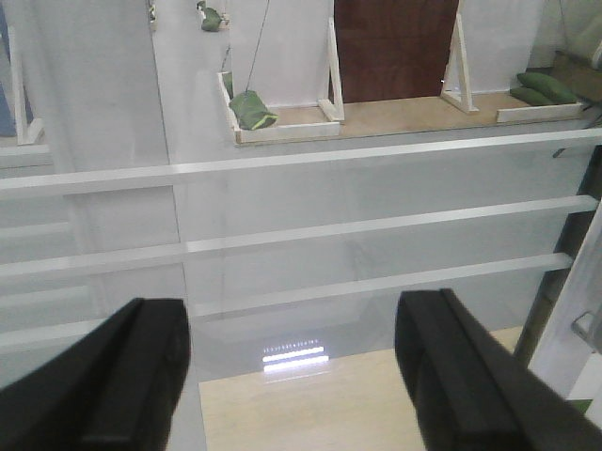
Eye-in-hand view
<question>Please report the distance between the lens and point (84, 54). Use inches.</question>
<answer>12in</answer>
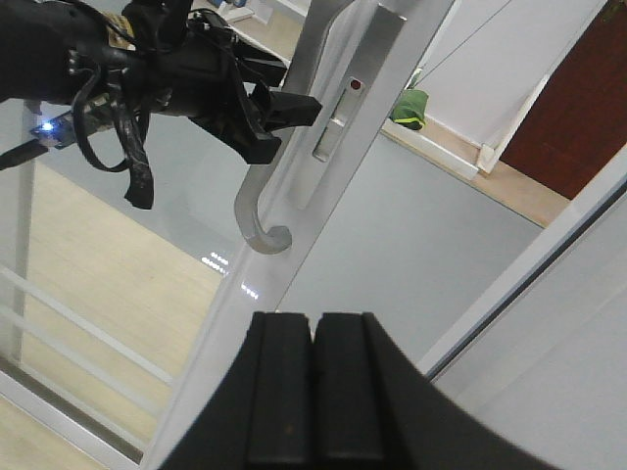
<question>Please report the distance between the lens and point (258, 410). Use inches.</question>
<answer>3in</answer>
